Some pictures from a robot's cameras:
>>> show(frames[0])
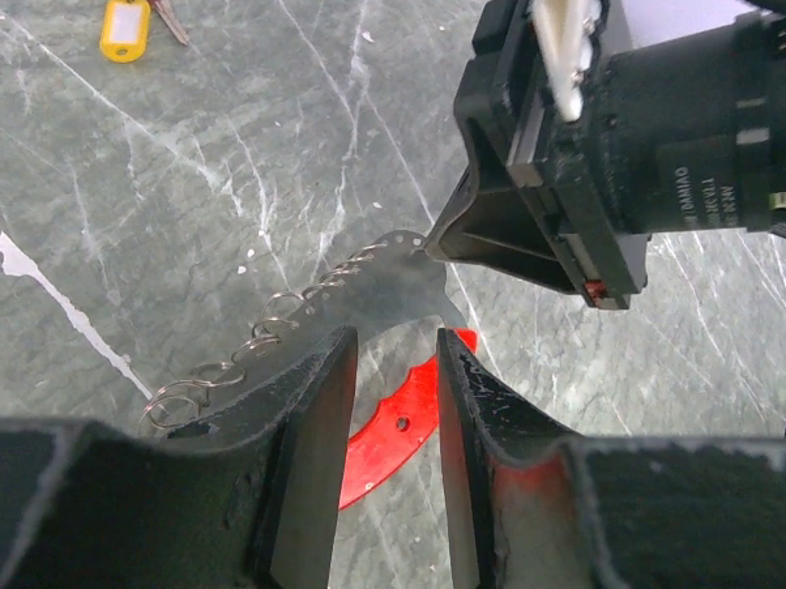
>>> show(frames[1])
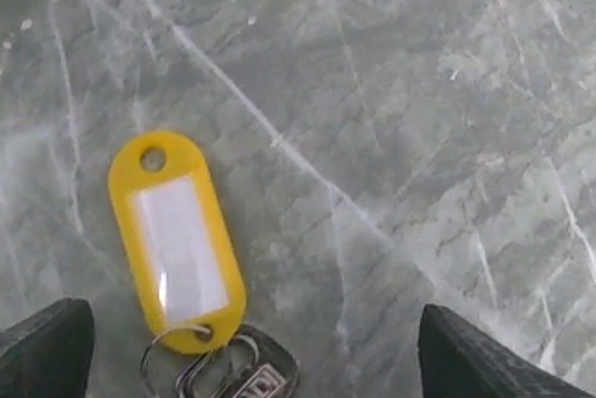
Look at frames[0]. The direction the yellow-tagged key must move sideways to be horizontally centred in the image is right.
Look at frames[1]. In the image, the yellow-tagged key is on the left.
